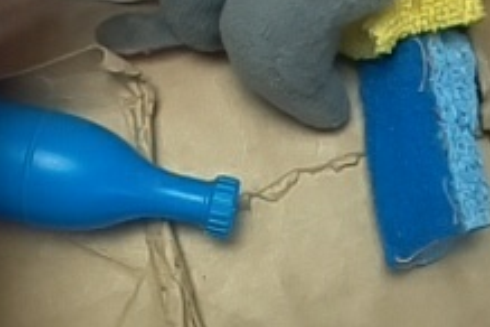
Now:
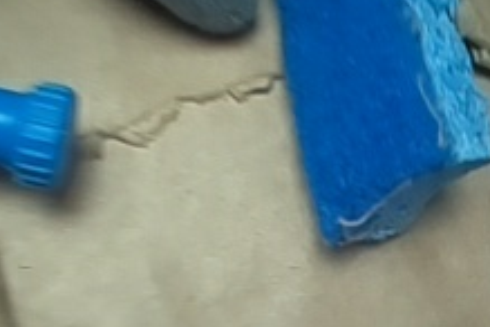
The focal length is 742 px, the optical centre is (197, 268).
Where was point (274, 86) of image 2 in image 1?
[359, 161]
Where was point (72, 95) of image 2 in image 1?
[237, 183]
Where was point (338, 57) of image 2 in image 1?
[399, 156]
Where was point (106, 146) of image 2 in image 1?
[252, 202]
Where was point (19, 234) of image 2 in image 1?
[200, 257]
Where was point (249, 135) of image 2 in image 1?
[342, 194]
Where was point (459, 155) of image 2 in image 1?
[467, 226]
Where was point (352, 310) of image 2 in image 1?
[405, 305]
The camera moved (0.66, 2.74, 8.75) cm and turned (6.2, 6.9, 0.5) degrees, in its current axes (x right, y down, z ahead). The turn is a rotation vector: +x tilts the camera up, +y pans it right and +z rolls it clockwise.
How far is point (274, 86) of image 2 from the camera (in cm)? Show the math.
Match in image 1: (359, 161)
Lens distortion: small
Without the rotation = (359, 161) rotated by (-6.2, -6.9, -0.5) degrees = (266, 242)
Parallax in y = 242 - 86 = 156 px
Pixels from centre = 242 - 268 = -26 px
Depth = (focal length * move down - pixels from centre * move ahead) / parallax = (742 * 2.74 - (-26) * 8.75) / 156 = (2033.08 - (-227.5)) / 156 = 2260.58 / 156 = 14.5 cm
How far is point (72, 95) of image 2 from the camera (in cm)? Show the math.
Match in image 1: (237, 183)
Lens distortion: small
Without the rotation = (237, 183) rotated by (-6.2, -6.9, -0.5) degrees = (147, 264)
Parallax in y = 264 - 95 = 169 px
Pixels from centre = 264 - 268 = -4 px
Depth = (focal length * move down - pixels from centre * move ahead) / parallax = (742 * 2.74 - (-4) * 8.75) / 169 = (2033.08 - (-35)) / 169 = 2068.08 / 169 = 12.2 cm
